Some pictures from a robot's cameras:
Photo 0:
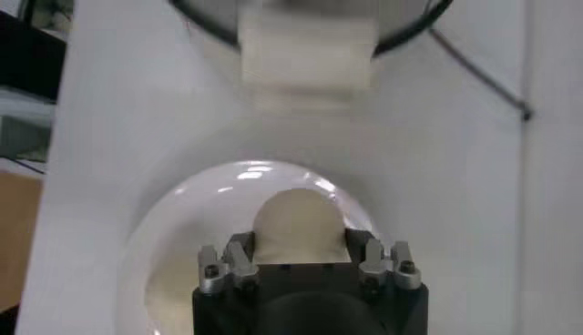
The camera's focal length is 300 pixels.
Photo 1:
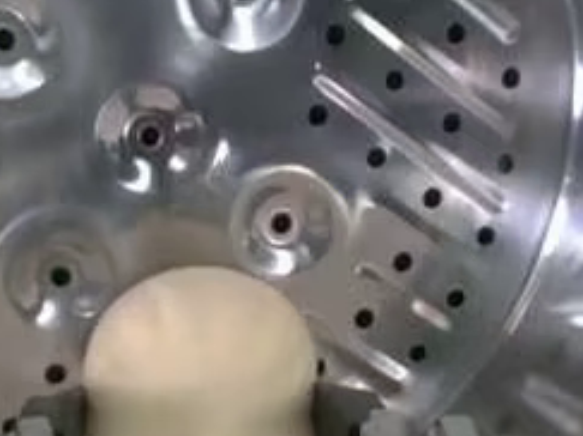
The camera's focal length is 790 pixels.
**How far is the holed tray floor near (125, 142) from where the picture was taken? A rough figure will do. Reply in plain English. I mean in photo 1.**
Along the camera's viewing axis, the holed tray floor near (125, 142) is 0.24 meters out.

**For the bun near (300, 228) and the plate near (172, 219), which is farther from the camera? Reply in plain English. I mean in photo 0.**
Of the bun near (300, 228) and the plate near (172, 219), the one sitting further away is the plate.

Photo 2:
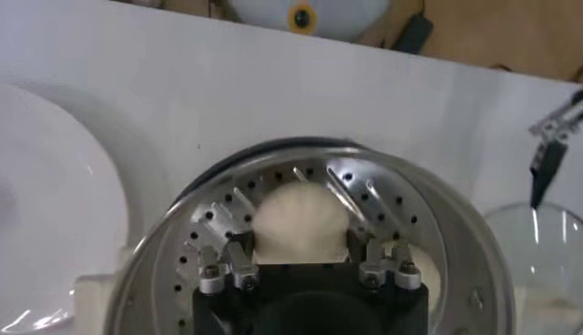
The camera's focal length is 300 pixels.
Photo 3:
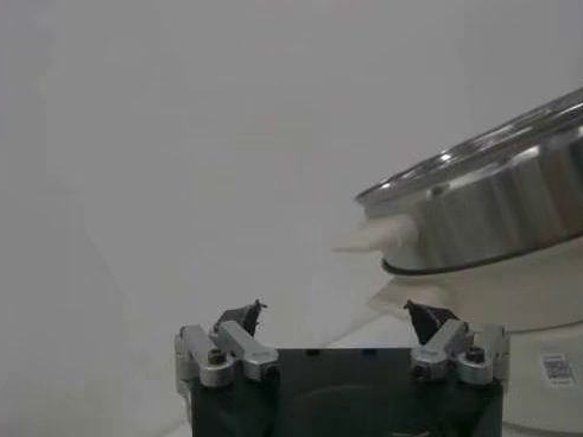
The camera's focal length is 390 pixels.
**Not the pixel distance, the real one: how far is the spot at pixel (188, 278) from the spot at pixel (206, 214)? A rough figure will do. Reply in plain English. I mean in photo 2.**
Measured in 3D, the distance from the spot at pixel (188, 278) to the spot at pixel (206, 214) is 0.07 meters.

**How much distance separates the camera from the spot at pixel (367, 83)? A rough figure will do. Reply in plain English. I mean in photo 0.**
The distance between the camera and the spot at pixel (367, 83) comes out to 0.18 meters.

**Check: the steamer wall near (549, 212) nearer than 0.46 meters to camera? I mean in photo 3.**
yes

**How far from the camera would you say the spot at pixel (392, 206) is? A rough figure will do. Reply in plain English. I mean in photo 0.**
Relative to the camera, the spot at pixel (392, 206) sits at a depth of 0.38 meters.

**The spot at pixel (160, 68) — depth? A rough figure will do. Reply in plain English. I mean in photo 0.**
The spot at pixel (160, 68) sits 0.37 meters from the camera.

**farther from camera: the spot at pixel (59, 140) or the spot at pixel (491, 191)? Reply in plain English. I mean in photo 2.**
In terms of distance to the camera, between the spot at pixel (59, 140) and the spot at pixel (491, 191) the larger belongs to the spot at pixel (491, 191).

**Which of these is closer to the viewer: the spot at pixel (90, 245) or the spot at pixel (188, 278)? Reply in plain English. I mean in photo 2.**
For the spot at pixel (90, 245) versus the spot at pixel (188, 278), closer to the camera is the spot at pixel (188, 278).

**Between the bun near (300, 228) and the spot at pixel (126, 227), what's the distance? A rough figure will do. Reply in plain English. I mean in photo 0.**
The estimated distance from the spot at pixel (126, 227) to the bun near (300, 228) is 0.24 meters.

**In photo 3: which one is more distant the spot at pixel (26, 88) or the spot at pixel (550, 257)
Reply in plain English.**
Between the spot at pixel (26, 88) and the spot at pixel (550, 257), the greater distance from the camera belongs to the spot at pixel (26, 88).

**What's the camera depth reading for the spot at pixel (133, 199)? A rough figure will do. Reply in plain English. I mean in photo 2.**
The camera sees the spot at pixel (133, 199) at a depth of 0.40 meters.

